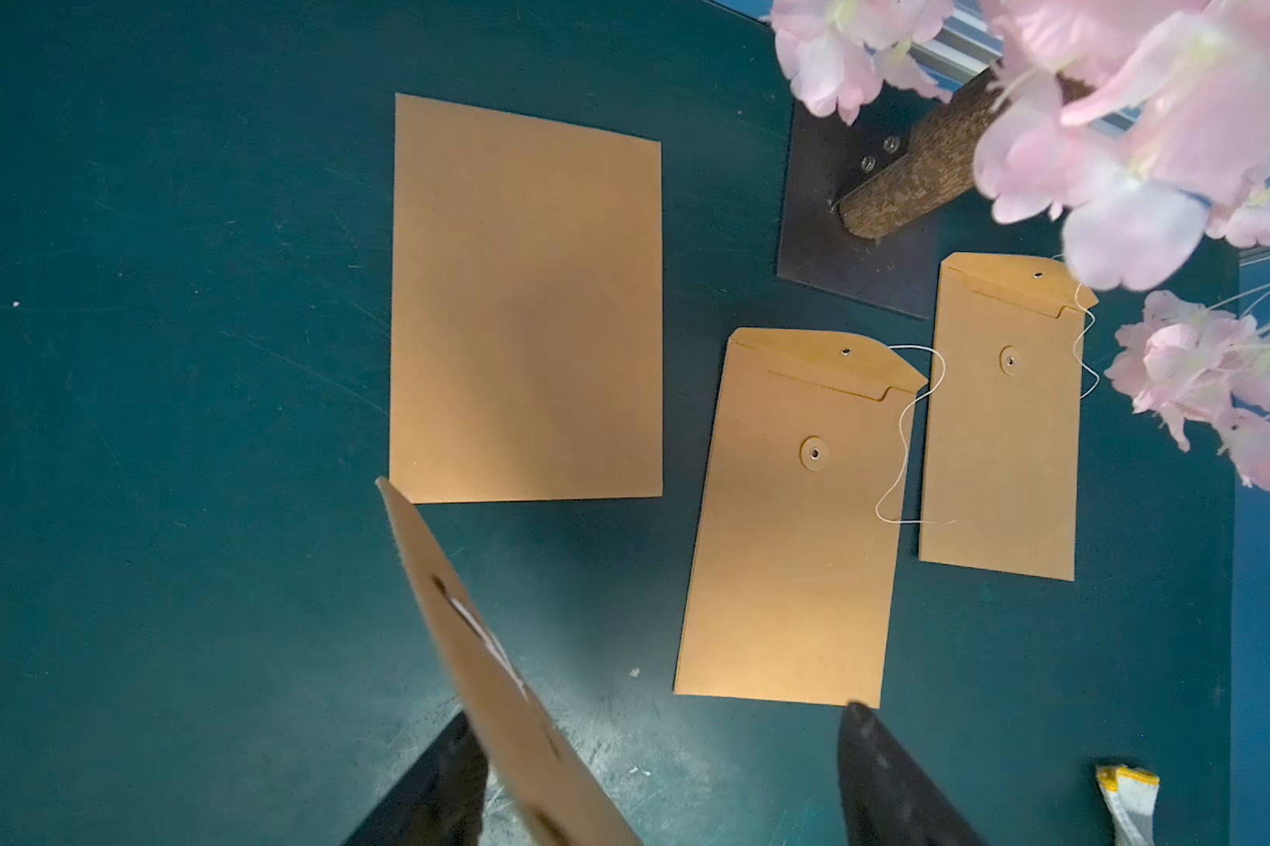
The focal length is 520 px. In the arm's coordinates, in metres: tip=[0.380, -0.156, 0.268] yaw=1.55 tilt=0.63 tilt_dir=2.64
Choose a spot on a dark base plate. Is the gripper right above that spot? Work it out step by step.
Dark base plate: at (833, 232)
Where the gripper would land: (536, 535)
Gap right in the picture ≈ 0.222 m
Gap up in the picture ≈ 0.210 m
Picture right, in the arm's axes = (cos(yaw), sin(yaw)) = (cos(1.55), sin(1.55)) = (0.021, 1.000)
Picture up, in the arm's axes = (-sin(yaw), cos(yaw)) = (-1.000, 0.021)
Move = gap right · picture right + gap up · picture up = 0.222 · (0.021, 1.000) + 0.210 · (-1.000, 0.021) = (-0.205, 0.226) m
Goal = tip + move = (0.380, -0.156) + (-0.205, 0.226) = (0.175, 0.070) m
Distance to move = √((-0.205)² + 0.226²) = 0.305 m
Lined up (within 0.02 m)? 0.305 ≥ 0.02, so no
